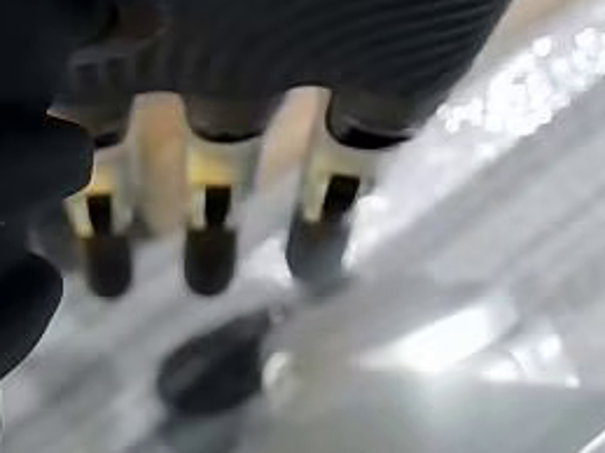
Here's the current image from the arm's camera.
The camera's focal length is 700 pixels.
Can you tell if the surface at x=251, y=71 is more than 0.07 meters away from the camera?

Yep

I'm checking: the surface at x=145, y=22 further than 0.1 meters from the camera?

Nope

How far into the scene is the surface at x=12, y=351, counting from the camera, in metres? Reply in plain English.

Estimated at 0.059 meters.

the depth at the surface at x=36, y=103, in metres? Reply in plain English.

It's roughly 0.062 meters from the lens.

